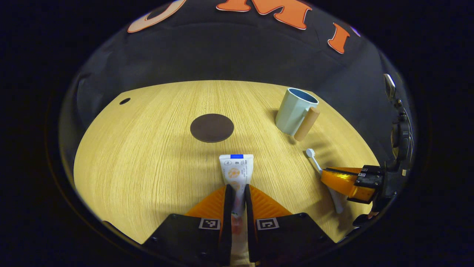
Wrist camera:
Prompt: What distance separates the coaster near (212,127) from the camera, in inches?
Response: It's about 9.7 inches away.

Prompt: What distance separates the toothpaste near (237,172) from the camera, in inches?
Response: It's about 5.3 inches away.

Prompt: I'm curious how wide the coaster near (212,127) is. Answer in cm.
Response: 9.5 centimetres, roughly.

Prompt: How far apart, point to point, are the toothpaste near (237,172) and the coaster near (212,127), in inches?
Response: approx 5.6 inches

